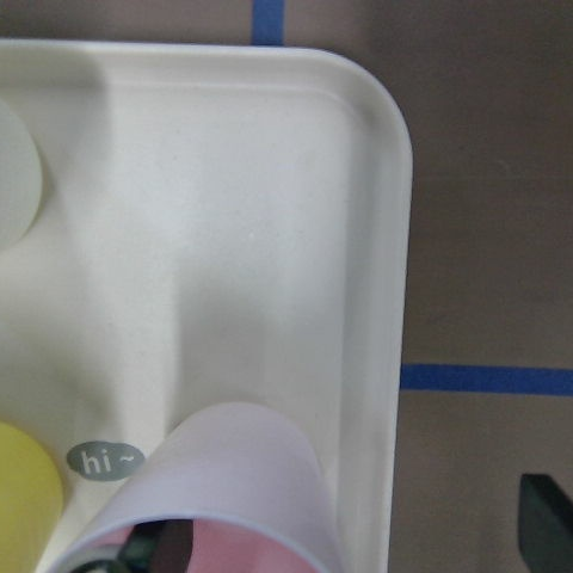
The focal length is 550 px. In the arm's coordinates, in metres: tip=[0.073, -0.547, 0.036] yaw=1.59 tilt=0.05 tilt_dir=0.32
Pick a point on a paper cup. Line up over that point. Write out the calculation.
Paper cup: at (236, 470)
Spot straight below the gripper: (351, 430)
Offset right in the image ~ -0.034 m
Offset up in the image ~ 0.014 m, ignoring height (the point only appears below the landing spot because of the viewpoint)
Image right, in the arm's axes = (cos(yaw), sin(yaw)) = (cos(1.59), sin(1.59)) = (-0.019, 1.000)
Image up, in the arm's axes = (-sin(yaw), cos(yaw)) = (-1.000, -0.019)
Move = offset right * image right + offset up * image up = -0.034 * (-0.019, 1.000) + 0.014 * (-1.000, -0.019) = (-0.013, -0.034) m
Goal = tip + move = (0.073, -0.547) + (-0.013, -0.034) = (0.060, -0.581) m
Length of the move = sqrt((-0.013)**2 + (-0.034)**2) = 0.036 m
Lined up already (within 0.02 m)? 0.036 >= 0.02, so no
